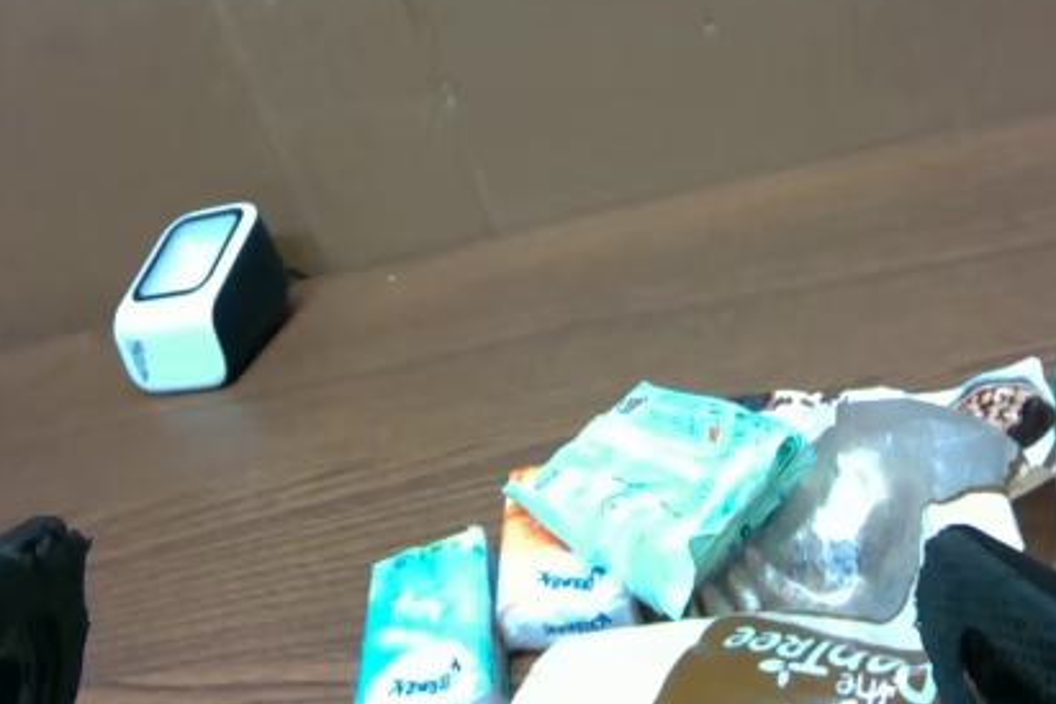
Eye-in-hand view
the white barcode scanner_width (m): 0.140
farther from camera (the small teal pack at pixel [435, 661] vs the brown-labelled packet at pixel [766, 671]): small teal pack
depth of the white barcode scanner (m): 0.555
